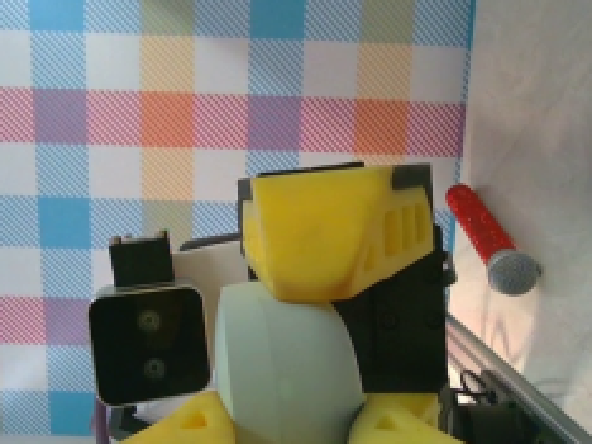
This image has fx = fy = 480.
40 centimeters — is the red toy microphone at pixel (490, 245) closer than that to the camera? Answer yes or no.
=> No.
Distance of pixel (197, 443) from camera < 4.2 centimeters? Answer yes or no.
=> No.
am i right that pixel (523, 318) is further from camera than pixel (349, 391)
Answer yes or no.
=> Yes.
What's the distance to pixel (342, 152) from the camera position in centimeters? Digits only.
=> 80.0
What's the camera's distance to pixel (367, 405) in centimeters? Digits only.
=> 8.5
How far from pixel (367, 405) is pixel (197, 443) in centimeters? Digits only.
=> 3.1
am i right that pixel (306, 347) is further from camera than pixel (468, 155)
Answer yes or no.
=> No.
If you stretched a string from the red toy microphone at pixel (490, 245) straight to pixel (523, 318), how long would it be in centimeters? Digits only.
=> 9.0
